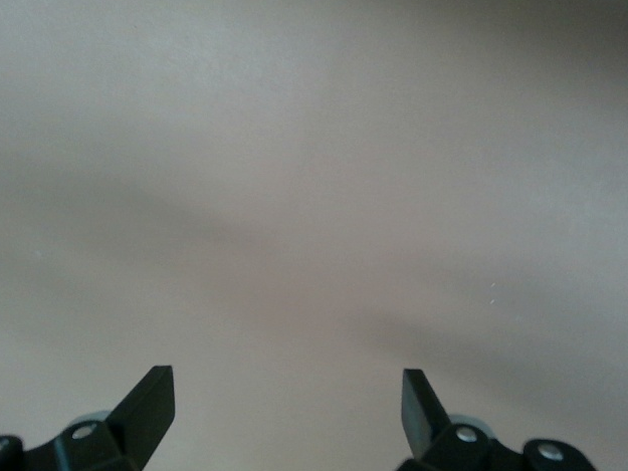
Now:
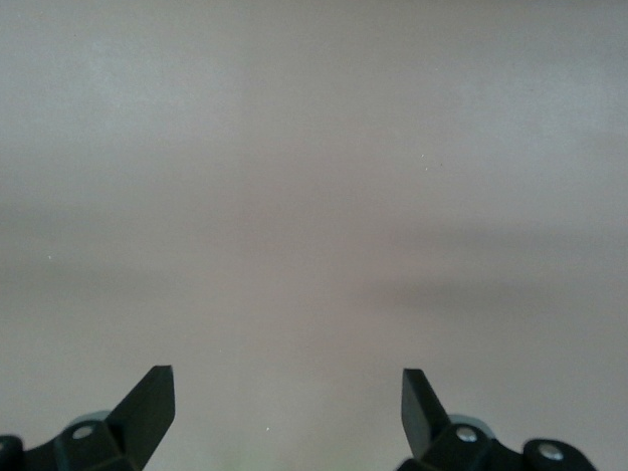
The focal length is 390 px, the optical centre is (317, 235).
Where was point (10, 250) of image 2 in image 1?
out of view
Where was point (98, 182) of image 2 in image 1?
[109, 190]
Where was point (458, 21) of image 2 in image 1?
[597, 139]
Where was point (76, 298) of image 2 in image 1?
[49, 304]
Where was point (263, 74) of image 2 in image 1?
[331, 130]
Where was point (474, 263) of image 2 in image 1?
[513, 431]
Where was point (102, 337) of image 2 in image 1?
[64, 354]
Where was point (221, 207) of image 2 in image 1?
[234, 263]
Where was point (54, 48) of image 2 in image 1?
[106, 30]
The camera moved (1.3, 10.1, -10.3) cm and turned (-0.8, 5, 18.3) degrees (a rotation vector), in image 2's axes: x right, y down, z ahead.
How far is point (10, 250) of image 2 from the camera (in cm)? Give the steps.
In image 1: out of view, so can't triangulate
Depth ≈ 56.3 cm
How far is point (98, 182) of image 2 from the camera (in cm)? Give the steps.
In image 1: (109, 190)
Lens distortion: small
Without the rotation = (109, 190) rotated by (0.8, -5, -18.3) degrees = (59, 259)
Shift in y = 259 - 182 = 77 px
Pixels from centre = 259 - 235 = 24 px
Depth = (focal length × move down - pixels from centre × move ahead) / shift = (390 × 10.1 - 24 × (-10.3)) / 77 = (3939 - (-247.2)) / 77 = 4186.2 / 77 = 54.4 cm
